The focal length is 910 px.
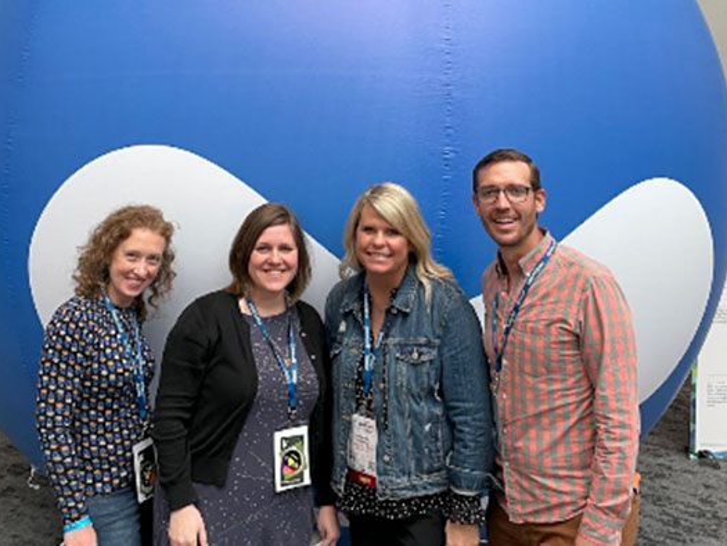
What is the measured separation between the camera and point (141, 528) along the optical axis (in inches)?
66.2

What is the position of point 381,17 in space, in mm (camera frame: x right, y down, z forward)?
(33, -463, 1648)

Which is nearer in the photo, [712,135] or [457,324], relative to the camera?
[457,324]

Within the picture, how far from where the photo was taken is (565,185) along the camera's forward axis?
1723 millimetres

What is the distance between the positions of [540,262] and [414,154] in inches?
14.3

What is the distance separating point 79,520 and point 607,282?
0.97 meters

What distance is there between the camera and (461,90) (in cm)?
165

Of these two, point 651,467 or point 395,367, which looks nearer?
point 395,367

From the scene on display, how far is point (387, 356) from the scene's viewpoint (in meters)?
1.44

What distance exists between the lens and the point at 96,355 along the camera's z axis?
5.02 ft

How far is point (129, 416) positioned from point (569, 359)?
2.51 ft

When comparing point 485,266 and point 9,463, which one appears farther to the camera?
point 9,463

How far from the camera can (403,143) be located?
1629mm

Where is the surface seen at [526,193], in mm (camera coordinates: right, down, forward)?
(241, -117, 1338)

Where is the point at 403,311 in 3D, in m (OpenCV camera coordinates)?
(0.06, 0.06, 1.43)

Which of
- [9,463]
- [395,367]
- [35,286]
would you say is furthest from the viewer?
[9,463]

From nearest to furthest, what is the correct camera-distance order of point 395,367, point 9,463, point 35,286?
point 395,367, point 35,286, point 9,463

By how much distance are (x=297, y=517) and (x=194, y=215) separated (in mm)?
567

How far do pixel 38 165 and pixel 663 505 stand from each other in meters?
2.00

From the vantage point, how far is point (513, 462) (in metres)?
1.45

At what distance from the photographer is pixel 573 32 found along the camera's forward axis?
1752 millimetres

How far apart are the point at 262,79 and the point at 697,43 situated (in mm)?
1030

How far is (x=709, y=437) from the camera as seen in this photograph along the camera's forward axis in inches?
124
